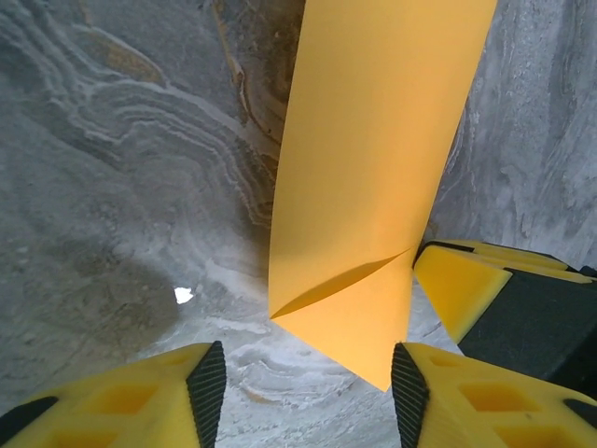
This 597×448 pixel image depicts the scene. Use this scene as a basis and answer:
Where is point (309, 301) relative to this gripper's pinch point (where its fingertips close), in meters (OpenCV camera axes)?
(0.001, -0.008, 0.034)

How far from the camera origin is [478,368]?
0.074m

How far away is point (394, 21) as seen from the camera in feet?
0.340

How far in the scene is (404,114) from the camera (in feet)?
0.398

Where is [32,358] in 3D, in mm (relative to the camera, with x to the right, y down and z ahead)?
(-57, 28, 76)

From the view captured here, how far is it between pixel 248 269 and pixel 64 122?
0.059 metres

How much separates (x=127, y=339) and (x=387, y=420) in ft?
0.656

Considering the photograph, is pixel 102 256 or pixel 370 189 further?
pixel 370 189

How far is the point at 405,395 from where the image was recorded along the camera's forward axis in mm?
83

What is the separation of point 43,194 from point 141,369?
0.039 m

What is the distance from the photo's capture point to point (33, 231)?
0.223 feet

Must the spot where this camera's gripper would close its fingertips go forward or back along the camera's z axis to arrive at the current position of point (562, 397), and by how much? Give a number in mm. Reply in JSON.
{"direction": "back", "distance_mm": 30}

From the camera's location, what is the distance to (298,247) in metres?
0.114

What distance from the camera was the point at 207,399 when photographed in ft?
0.265

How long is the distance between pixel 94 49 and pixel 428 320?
21.0cm

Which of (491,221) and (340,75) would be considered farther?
(491,221)

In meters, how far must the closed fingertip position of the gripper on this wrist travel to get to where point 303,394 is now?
0.071

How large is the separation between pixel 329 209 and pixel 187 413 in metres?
0.070

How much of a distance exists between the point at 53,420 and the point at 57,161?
0.144ft

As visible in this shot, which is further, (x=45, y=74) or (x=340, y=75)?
(x=340, y=75)

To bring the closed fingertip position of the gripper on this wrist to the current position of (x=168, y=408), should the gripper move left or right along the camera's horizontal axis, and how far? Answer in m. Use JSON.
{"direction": "left", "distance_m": 0.024}

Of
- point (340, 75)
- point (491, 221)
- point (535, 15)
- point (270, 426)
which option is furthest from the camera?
point (491, 221)

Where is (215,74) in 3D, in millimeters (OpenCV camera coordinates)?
(-19, -33, 80)

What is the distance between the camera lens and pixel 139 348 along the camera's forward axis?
0.304 ft

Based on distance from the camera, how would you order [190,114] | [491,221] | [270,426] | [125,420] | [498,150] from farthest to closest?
1. [491,221]
2. [498,150]
3. [270,426]
4. [190,114]
5. [125,420]

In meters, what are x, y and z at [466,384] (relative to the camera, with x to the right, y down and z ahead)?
(0.032, 0.031, 0.070)

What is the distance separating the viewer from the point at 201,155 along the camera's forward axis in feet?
0.278
